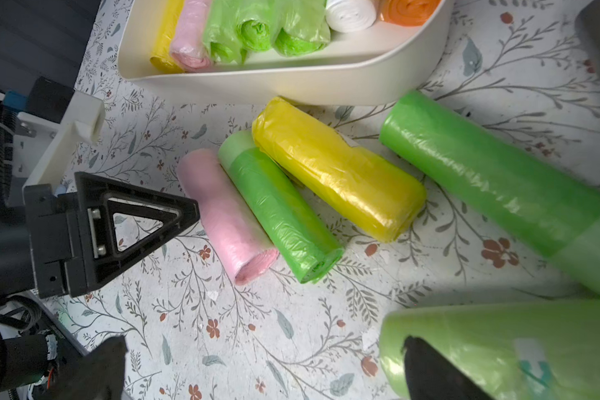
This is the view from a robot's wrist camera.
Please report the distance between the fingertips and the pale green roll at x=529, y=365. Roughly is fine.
Approx. 13 centimeters.
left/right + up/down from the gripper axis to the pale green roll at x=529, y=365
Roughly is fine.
13 centimeters to the right, 4 centimeters down.
